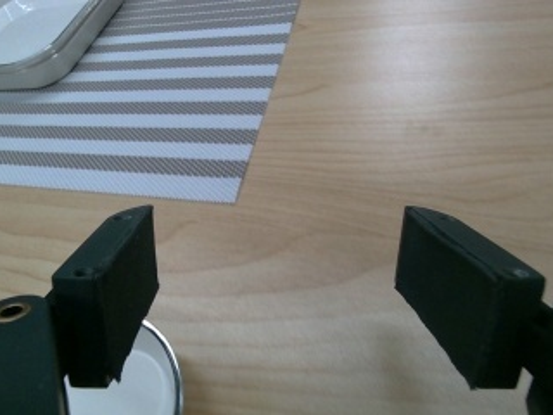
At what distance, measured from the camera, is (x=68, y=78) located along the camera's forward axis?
0.866ft

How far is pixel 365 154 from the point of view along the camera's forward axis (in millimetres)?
179

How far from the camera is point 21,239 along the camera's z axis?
180 mm

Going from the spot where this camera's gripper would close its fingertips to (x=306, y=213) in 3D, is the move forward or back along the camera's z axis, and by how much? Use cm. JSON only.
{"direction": "forward", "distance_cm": 5.2}

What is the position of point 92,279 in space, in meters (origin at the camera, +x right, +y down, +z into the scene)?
(-0.032, 0.013, 0.063)

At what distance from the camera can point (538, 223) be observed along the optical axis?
0.482ft

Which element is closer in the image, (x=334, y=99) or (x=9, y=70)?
(x=334, y=99)

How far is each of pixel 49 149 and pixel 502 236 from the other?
9.39 inches

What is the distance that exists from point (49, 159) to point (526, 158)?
0.802 ft

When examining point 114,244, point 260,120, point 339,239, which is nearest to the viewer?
point 114,244

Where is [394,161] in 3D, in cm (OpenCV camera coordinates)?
(5.3, -2.1, 17.4)

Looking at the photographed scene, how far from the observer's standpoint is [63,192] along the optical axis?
195mm

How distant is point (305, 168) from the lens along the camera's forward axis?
7.06 inches

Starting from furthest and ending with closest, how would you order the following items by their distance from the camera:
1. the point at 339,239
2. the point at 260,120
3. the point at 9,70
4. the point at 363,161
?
the point at 9,70 > the point at 260,120 > the point at 363,161 > the point at 339,239

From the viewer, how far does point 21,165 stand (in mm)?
215

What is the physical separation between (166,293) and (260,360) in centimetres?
4.8

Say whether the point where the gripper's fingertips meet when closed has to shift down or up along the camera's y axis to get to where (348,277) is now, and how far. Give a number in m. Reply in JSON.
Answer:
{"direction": "down", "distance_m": 0.020}

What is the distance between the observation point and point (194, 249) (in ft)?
0.532

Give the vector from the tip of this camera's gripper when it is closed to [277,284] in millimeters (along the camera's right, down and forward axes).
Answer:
(0, 24, 35)

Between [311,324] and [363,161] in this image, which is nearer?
[311,324]

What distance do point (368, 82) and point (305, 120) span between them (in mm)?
43

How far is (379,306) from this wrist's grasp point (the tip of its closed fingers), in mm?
53

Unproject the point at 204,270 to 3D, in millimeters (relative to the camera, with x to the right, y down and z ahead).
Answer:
(-30, 26, 155)

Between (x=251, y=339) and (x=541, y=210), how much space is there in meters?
0.120

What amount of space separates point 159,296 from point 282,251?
0.176ft

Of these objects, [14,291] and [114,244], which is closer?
[114,244]

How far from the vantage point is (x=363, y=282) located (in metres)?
0.143
